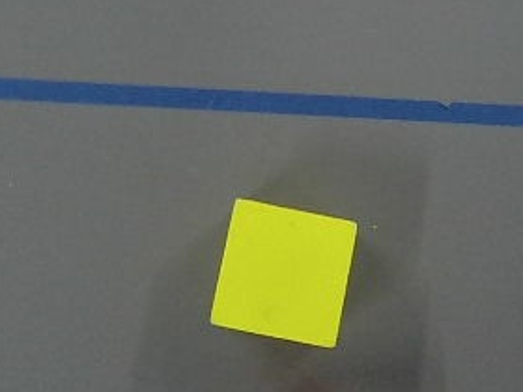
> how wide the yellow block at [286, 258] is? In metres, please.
0.051 m wide.
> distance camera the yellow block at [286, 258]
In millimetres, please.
About 351 mm.
